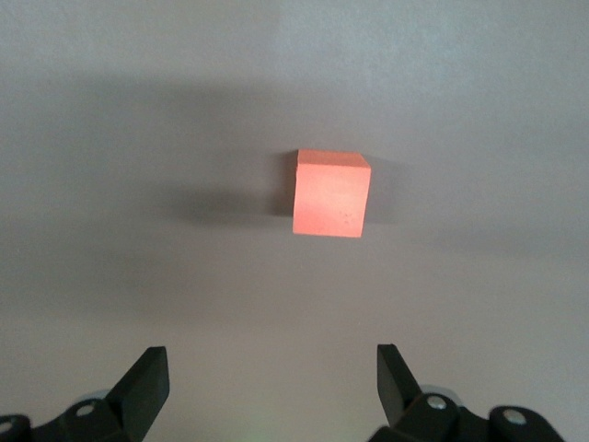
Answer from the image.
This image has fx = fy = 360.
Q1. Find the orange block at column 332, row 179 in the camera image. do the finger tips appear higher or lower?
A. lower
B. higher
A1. A

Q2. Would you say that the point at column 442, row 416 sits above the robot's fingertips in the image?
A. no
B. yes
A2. A

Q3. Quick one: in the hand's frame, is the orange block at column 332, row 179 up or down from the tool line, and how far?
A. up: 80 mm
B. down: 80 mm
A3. A

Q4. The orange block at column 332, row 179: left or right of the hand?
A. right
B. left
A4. A

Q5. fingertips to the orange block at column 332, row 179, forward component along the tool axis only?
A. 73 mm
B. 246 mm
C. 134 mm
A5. C

